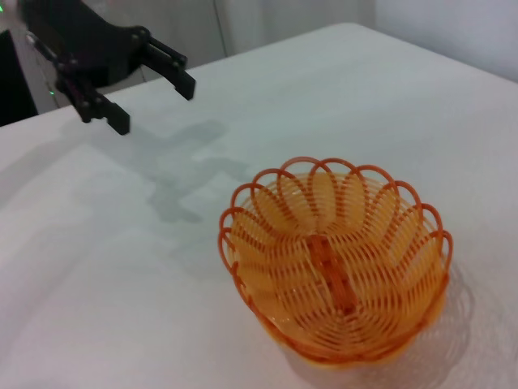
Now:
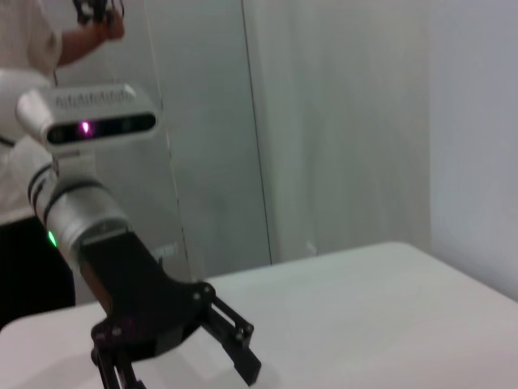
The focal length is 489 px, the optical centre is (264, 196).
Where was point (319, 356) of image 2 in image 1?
[271, 119]
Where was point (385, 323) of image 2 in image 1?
[329, 88]
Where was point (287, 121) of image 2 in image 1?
out of view
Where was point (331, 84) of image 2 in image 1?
out of view
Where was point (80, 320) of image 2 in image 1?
[49, 121]
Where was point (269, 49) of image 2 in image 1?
out of view
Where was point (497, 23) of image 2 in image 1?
out of view
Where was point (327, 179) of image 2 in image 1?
out of view
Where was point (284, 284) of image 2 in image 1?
[237, 70]
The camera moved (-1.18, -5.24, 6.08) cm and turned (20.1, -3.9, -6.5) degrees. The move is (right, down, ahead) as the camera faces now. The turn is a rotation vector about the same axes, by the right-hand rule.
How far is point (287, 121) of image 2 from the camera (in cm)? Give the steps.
Match in image 1: out of view, so can't triangulate
Depth: about 139.3 cm
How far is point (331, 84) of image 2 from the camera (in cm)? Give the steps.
Match in image 1: out of view, so can't triangulate
Depth: about 110.4 cm
